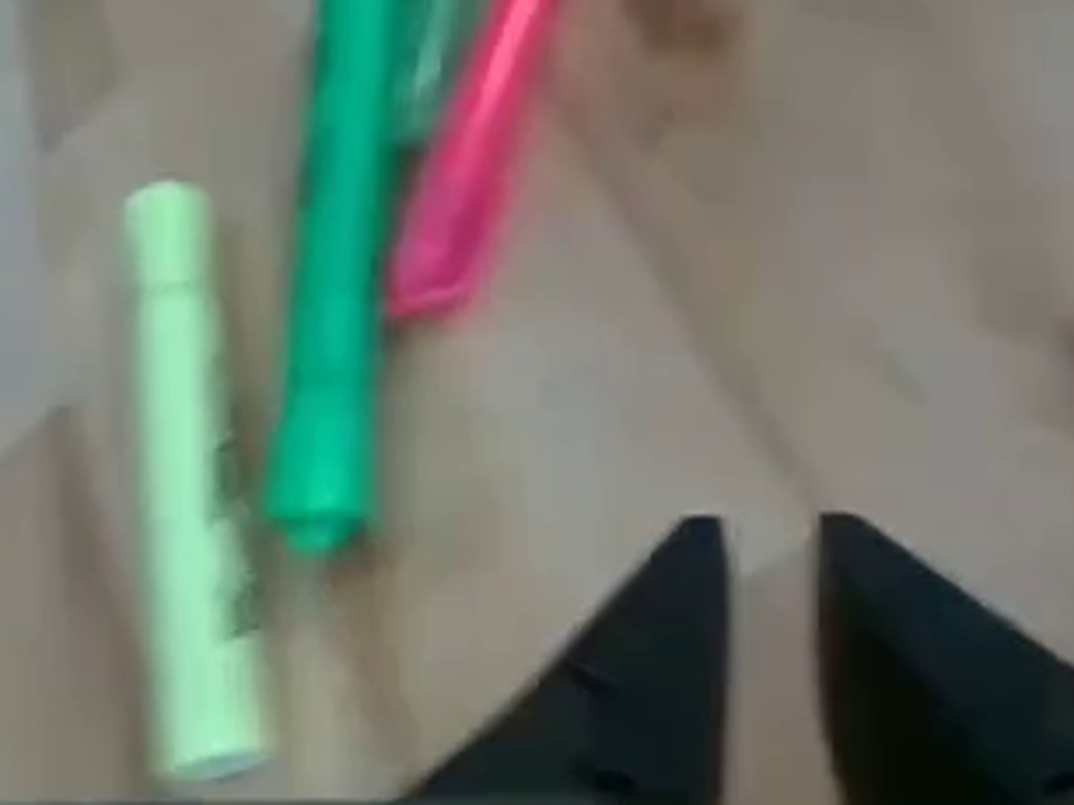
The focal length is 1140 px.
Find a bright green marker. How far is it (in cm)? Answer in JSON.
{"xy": [204, 649], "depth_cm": 19.1}
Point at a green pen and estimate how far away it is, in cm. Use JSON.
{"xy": [320, 484], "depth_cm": 19.1}
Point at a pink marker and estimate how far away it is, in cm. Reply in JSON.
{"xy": [453, 211], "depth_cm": 20.6}
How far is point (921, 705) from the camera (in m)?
0.07
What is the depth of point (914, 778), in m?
0.07
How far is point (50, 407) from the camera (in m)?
0.25
